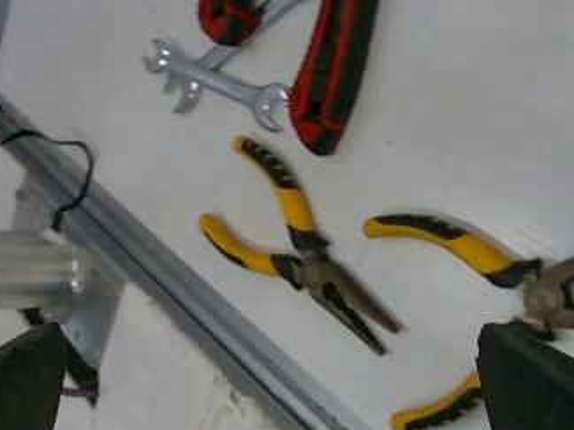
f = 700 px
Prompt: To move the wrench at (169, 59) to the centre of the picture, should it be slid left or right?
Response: right

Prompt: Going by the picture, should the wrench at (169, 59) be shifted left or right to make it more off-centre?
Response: left

